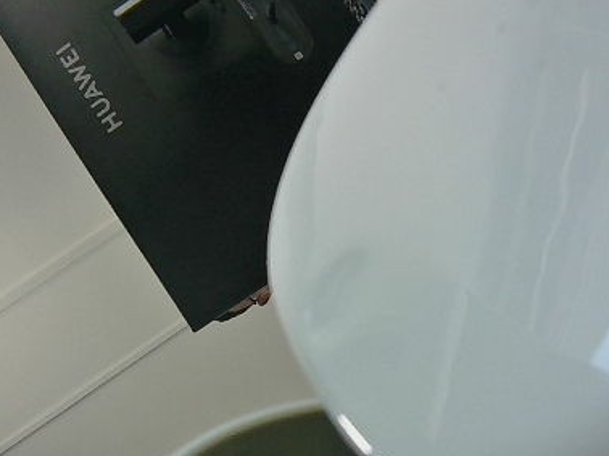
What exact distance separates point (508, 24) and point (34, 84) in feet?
2.458

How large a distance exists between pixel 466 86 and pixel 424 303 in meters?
0.033

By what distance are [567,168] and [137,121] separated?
716 millimetres

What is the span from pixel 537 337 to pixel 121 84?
0.742m

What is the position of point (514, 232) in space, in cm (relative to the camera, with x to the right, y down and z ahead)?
(2.5, 0.1, 8.9)

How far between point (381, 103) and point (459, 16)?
0.018 meters

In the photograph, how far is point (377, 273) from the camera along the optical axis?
10.3 centimetres

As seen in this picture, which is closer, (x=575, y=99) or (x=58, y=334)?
(x=575, y=99)

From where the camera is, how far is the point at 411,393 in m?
0.089

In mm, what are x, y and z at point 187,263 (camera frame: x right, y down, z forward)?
(-117, 36, 748)

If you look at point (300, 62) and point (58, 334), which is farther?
point (58, 334)

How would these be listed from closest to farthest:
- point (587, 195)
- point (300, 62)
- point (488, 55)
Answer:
point (587, 195), point (488, 55), point (300, 62)

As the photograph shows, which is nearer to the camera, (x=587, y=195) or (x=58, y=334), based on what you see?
(x=587, y=195)

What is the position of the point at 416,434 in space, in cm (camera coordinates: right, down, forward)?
(1.3, 2.4, 8.7)

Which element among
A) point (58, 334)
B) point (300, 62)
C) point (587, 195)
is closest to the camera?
point (587, 195)

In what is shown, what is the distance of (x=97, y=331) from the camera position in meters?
2.642

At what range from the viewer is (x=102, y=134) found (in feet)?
2.516

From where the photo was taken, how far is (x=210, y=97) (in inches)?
30.40

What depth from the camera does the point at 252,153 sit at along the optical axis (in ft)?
2.509

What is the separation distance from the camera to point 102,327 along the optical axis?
8.675 feet

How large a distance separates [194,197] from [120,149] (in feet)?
0.298

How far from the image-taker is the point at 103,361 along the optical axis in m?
2.664

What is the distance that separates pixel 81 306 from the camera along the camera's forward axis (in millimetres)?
2618
